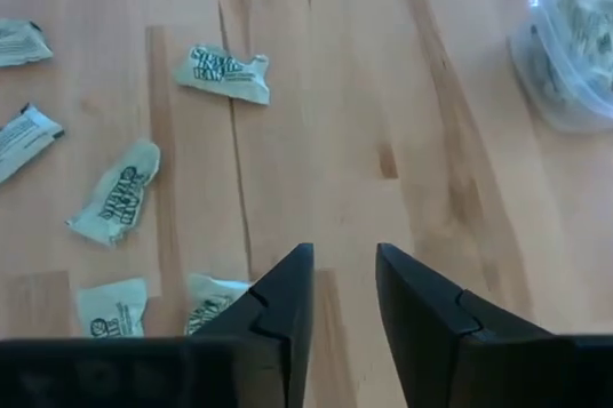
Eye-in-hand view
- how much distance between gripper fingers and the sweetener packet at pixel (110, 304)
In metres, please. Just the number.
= 0.134
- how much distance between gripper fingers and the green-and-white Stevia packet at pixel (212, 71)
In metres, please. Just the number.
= 0.144
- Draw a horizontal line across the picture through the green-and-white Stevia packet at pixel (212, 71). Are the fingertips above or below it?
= below
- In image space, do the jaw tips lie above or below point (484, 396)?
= above
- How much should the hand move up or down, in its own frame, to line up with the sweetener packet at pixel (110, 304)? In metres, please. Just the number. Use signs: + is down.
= 0.053
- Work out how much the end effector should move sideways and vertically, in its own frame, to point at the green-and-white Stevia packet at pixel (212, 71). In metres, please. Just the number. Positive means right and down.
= (-0.068, -0.051)
